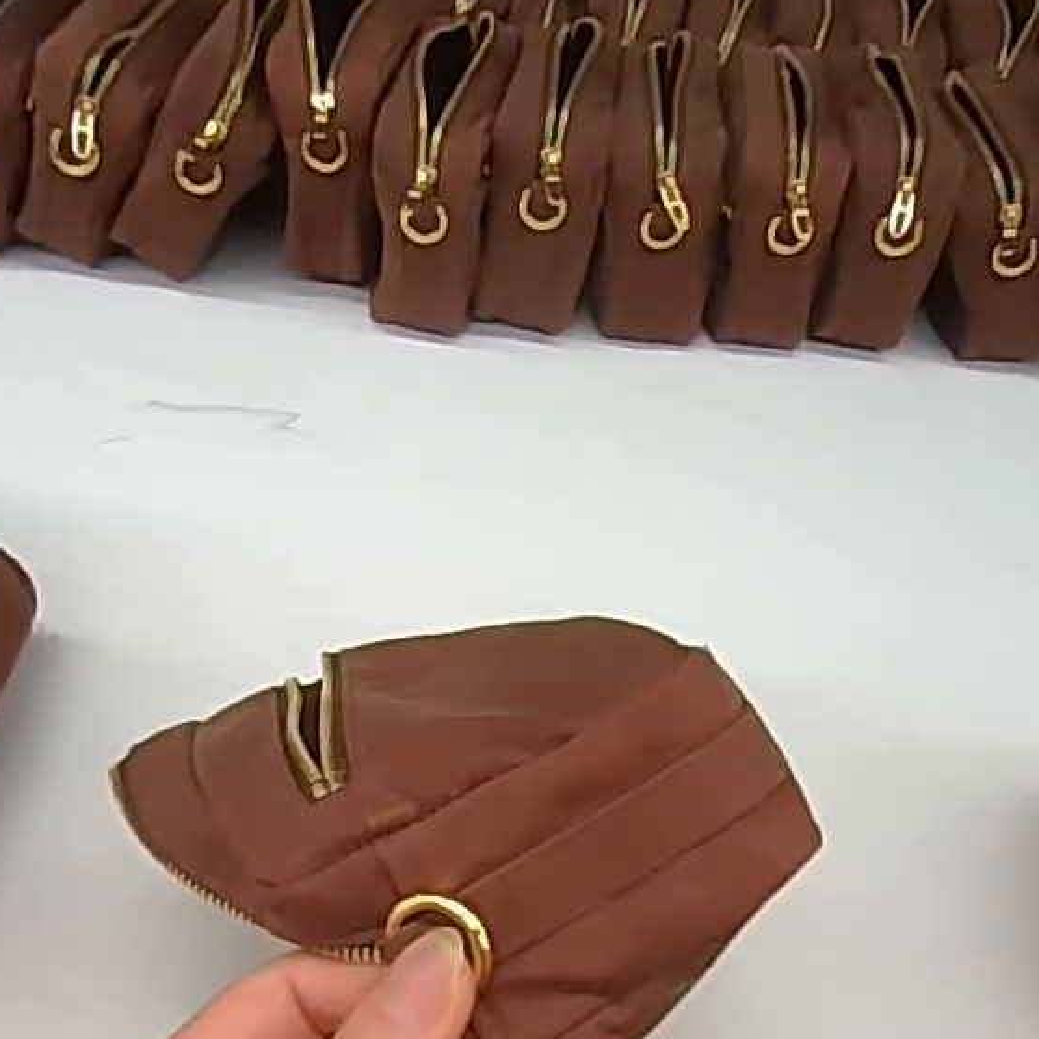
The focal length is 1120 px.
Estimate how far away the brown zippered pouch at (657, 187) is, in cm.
63.4
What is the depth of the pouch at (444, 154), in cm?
60.6
